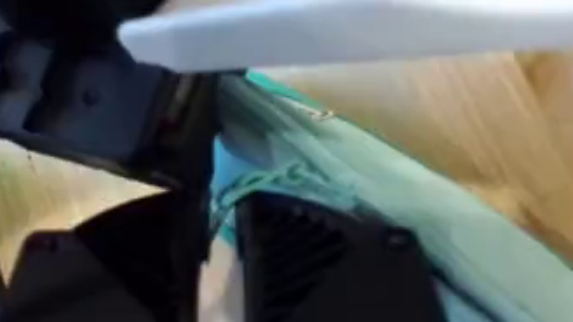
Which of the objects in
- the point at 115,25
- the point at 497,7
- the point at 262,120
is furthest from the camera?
the point at 262,120

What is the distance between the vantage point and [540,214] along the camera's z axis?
29.9cm

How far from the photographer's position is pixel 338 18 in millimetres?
119

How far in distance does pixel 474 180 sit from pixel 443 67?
55 mm

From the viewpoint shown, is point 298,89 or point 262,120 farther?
point 298,89

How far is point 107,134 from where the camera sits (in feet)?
0.55

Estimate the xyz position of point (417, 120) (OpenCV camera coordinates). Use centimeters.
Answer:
(6.1, -1.9, 31.2)

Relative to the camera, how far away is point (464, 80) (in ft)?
1.02

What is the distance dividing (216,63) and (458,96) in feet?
0.59

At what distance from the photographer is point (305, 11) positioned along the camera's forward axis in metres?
0.12

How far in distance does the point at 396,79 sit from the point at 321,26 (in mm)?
197

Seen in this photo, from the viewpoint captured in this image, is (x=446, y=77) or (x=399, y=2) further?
(x=446, y=77)

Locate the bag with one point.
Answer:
(443, 260)

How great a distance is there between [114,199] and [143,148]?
0.18 metres

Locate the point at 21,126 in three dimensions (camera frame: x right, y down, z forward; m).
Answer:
(-0.074, -0.010, 0.171)

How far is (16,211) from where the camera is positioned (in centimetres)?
34.5

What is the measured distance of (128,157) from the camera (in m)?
0.17

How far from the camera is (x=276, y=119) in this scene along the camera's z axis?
19.7 cm
